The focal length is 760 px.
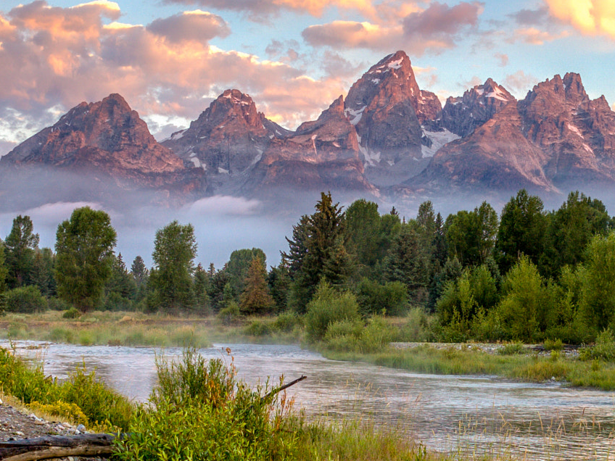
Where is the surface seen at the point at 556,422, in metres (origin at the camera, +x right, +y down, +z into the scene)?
(5.97, 4.63, 17.42)

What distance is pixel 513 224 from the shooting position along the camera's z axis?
62.3 m

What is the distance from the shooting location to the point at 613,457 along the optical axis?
12400 mm

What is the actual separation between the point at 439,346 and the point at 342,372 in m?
12.9

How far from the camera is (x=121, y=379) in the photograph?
27293 mm

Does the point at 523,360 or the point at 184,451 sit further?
the point at 523,360

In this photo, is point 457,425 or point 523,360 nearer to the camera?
point 457,425

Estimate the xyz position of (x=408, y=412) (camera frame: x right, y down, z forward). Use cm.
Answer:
(263, 477, 1955)

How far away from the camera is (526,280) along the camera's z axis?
165 ft

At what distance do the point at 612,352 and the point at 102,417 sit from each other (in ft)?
87.4

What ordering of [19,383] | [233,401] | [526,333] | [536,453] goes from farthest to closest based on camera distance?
[526,333] > [19,383] > [536,453] > [233,401]

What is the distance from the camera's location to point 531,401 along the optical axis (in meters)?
22.4

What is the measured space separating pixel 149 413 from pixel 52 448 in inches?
49.6

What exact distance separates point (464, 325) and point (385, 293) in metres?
18.6

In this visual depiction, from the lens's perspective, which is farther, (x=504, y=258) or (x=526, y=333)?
(x=504, y=258)

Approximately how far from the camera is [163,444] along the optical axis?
300 inches

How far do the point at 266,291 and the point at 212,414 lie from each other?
71720 millimetres

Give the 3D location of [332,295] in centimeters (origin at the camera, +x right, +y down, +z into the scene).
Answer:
(200, 491, 5773)

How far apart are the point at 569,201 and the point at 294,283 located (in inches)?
1015

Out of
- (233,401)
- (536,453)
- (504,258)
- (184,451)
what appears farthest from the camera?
(504,258)

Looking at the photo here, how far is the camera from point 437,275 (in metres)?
68.4

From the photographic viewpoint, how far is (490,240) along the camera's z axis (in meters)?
67.8

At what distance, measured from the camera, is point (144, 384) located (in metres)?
25.4
